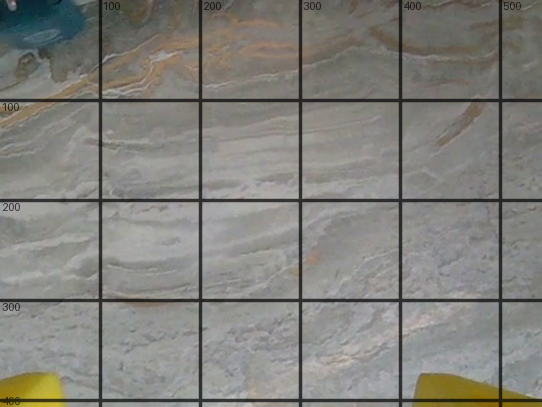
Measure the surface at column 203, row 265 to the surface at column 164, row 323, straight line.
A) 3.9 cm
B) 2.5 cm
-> B
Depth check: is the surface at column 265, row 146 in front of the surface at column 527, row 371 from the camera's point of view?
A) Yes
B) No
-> A
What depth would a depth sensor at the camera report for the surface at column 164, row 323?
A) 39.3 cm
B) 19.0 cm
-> B
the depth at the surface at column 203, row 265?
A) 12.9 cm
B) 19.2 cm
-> B
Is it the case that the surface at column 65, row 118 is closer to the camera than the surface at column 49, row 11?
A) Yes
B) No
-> B
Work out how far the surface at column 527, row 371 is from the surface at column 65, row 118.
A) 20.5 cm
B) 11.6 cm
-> A
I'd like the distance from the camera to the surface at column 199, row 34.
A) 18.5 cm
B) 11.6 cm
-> A
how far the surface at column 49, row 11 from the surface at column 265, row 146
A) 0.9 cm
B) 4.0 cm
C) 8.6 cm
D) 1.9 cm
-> C
